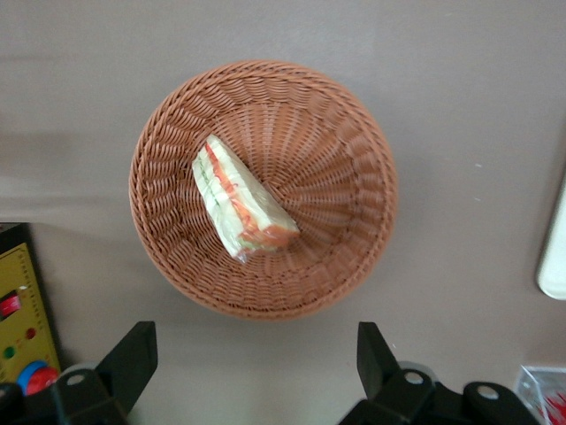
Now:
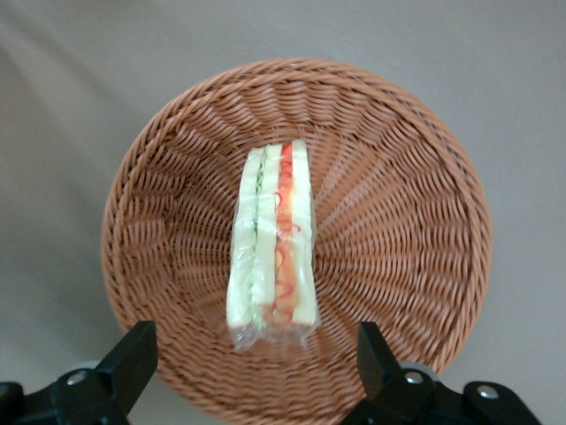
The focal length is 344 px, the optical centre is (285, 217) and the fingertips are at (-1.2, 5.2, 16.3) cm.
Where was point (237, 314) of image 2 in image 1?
[232, 248]
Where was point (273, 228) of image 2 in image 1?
[225, 195]
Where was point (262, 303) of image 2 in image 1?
[238, 234]
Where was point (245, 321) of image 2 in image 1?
[239, 250]
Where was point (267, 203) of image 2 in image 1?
[214, 184]
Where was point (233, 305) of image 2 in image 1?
[227, 245]
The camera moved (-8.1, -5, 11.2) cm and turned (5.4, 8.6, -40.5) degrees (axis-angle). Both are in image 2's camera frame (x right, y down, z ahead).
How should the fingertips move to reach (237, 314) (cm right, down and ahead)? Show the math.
In image 1: (232, 248)
Lens distortion: small
With the camera's turn undone = (232, 248) rotated by (-5.4, -8.6, 40.5) degrees = (162, 218)
Shift in y = 218 − 314 = -96 px
Pixels from centre = 218 − 217 = 1 px
Depth = (focal length × move down − pixels from centre × move ahead) / shift = (344 × (-5) − 1 × 11.2) / (-96) = (-1720 − 11.2) / (-96) = -1731.2 / (-96) = 18.0 cm
Right of the camera = (x − centre x) × depth / focal length = (237 − 285) × 18.0 / 344 = -2.5 cm
Down from the camera = (y − centre y) × depth / focal length = (314 − 217) × 18.0 / 344 = 5.1 cm
From the fingertips = (right, down, depth) − fingertips = (-2.5, 5.1, 18.0) − (-1.2, 5.2, 16.3) = (-1.3, -0.1, 1.7) cm
Would the fingertips close on that exact spot? no
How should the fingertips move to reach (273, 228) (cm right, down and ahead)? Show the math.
In image 1: (225, 195)
Lens distortion: small
With the camera's turn undone = (225, 195) rotated by (-5.4, -8.6, 40.5) degrees = (194, 172)
Shift in x = 194 − 273 = -79 px
Pixels from centre = 194 − 285 = -91 px
Depth = (focal length × move right − pixels from centre × move ahead) / shift = (344 × (-8.1) − (-91) × 11.2) / (-79) = (-2786.4 − (-1019.2)) / (-79) = -1767.2 / (-79) = 22.4 cm
Right of the camera = (x − centre x) × depth / focal length = (273 − 285) × 22.4 / 344 = -0.8 cm
Down from the camera = (y − centre y) × depth / focal length = (228 − 217) × 22.4 / 344 = 0.7 cm
From the fingertips = (right, down, depth) − fingertips = (-0.8, 0.7, 22.4) − (-1.2, 5.2, 16.3) = (0.4, -4.5, 6.1) cm
Would the fingertips close on that exact spot? no
